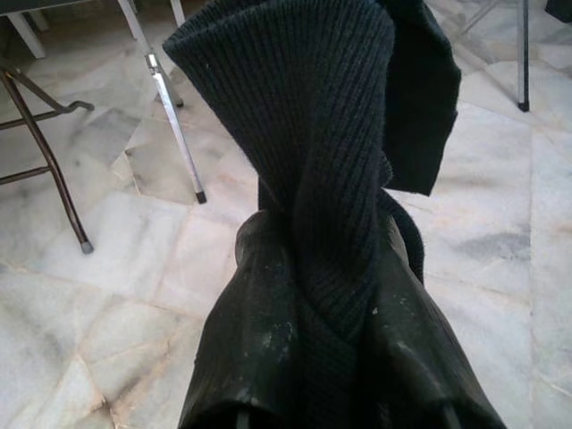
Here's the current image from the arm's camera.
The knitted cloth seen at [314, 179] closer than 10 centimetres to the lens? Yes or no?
yes
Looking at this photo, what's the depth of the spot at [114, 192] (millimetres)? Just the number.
1032
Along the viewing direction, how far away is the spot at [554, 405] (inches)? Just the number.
28.1
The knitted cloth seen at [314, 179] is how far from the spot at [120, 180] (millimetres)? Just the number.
1121
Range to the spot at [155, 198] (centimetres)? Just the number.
101.2
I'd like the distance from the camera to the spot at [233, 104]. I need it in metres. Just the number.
0.069
